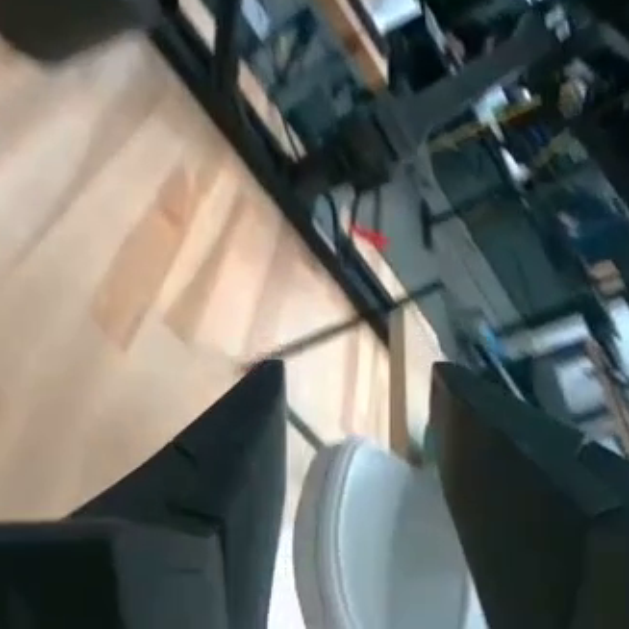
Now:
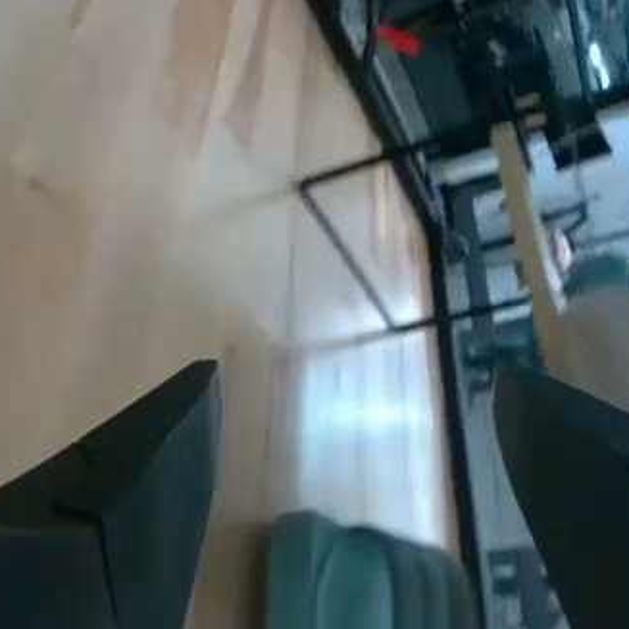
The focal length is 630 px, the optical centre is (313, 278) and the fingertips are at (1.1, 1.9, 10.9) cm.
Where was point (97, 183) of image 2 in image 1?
[18, 374]
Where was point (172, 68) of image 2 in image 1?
[112, 283]
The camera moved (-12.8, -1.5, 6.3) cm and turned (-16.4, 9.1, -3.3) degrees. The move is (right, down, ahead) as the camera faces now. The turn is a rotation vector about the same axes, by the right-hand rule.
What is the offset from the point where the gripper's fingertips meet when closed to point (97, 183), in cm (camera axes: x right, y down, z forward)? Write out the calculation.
Match in image 1: (18, 374)
Lens distortion: small
Corrected for the turn = (18, 374) rotated by (16.4, -9.1, 3.3) degrees = (-116, 171)
Disparity in x = -116 - 97 = -213 px
Pixels from centre = -116 - 313 = -429 px
Depth = (focal length · move right - pixels from centre · move ahead) / disparity = (630 · (-12.8) - (-429) · 6.3) / (-213) = (-8064 - (-2702.7)) / (-213) = -5361.3 / (-213) = 25.2 cm
Right of the camera = (x - centre x) · depth / focal length = (97 - 313) · 25.2 / 630 = -8.6 cm
Down from the camera = (y - centre y) · depth / focal length = (183 - 278) · 25.2 / 630 = -3.8 cm
From the fingertips = (right, down, depth) - fingertips = (-8.6, -3.8, 25.2) - (1.1, 1.9, 10.9) = (-9.7, -5.7, 14.3) cm
Between the fingers? no
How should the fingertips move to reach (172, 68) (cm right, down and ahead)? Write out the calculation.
Match in image 1: (112, 283)
Lens distortion: small
Corrected for the turn = (112, 283) rotated by (16.4, -9.1, 3.3) degrees = (-12, 75)
Disparity in x = -12 - 172 = -184 px
Pixels from centre = -12 - 313 = -325 px
Depth = (focal length · move right - pixels from centre · move ahead) / disparity = (630 · (-12.8) - (-325) · 6.3) / (-184) = (-8064 - (-2047.5)) / (-184) = -6016.5 / (-184) = 32.7 cm
Right of the camera = (x - centre x) · depth / focal length = (172 - 313) · 32.7 / 630 = -7.3 cm
Down from the camera = (y - centre y) · depth / focal length = (68 - 278) · 32.7 / 630 = -10.9 cm
From the fingertips = (right, down, depth) - fingertips = (-7.3, -10.9, 32.7) - (1.1, 1.9, 10.9) = (-8.4, -12.8, 21.8) cm
Between the fingers? no
